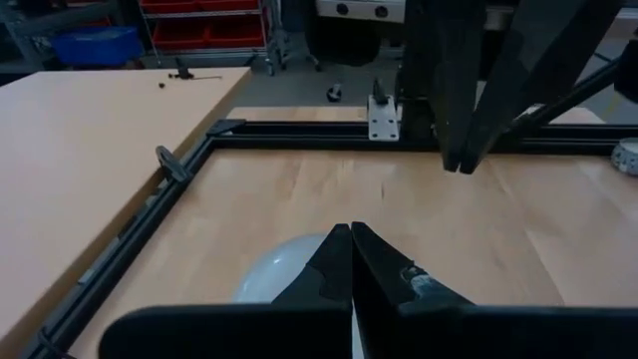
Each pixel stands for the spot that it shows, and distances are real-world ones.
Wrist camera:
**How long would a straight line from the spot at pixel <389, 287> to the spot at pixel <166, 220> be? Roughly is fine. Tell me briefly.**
That's roughly 0.44 metres.

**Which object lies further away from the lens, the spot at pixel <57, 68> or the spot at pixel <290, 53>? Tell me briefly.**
The spot at pixel <290, 53> is the farther one.

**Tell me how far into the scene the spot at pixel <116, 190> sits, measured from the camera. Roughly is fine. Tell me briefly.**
Estimated at 0.47 metres.

